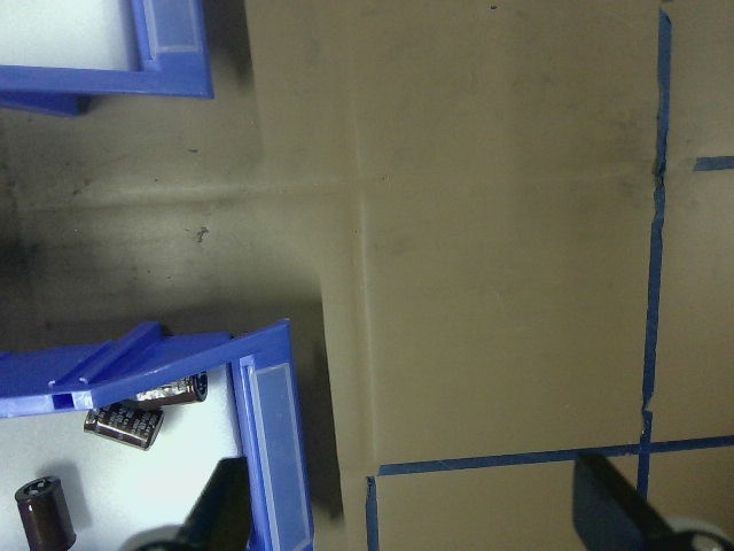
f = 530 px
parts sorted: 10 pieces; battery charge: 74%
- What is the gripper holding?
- Nothing
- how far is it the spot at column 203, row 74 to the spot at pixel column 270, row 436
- Approximately 23.5 centimetres.
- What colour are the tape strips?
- The tape strips are blue.
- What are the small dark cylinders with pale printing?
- They look like electrolytic capacitors.
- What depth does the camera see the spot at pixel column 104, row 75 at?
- Approximately 29.4 centimetres.
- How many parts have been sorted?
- 10 pieces
